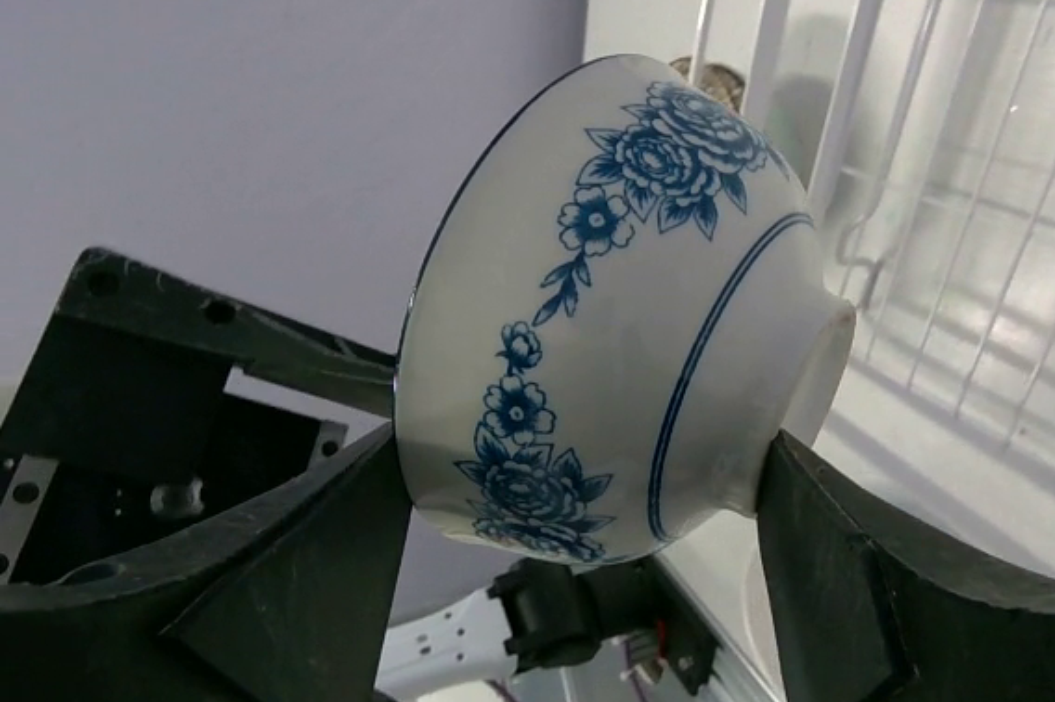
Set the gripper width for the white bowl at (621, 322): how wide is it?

0.067 m

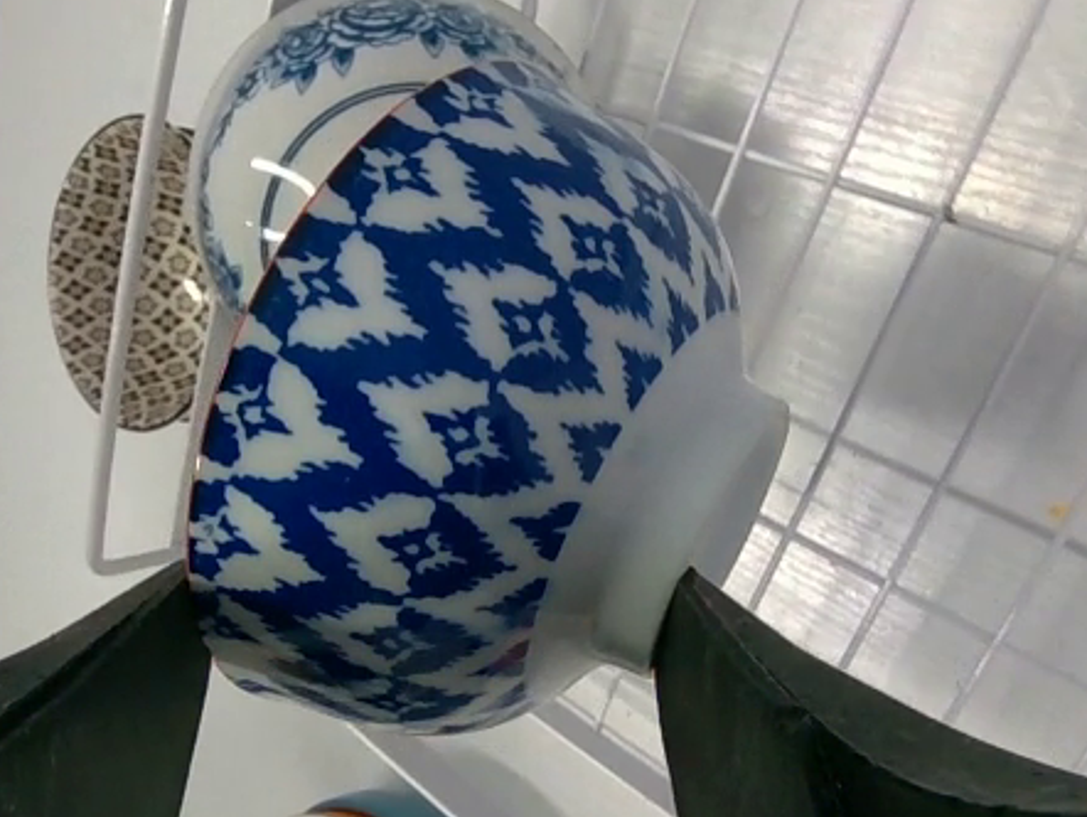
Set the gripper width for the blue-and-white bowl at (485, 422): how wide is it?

0.068 m

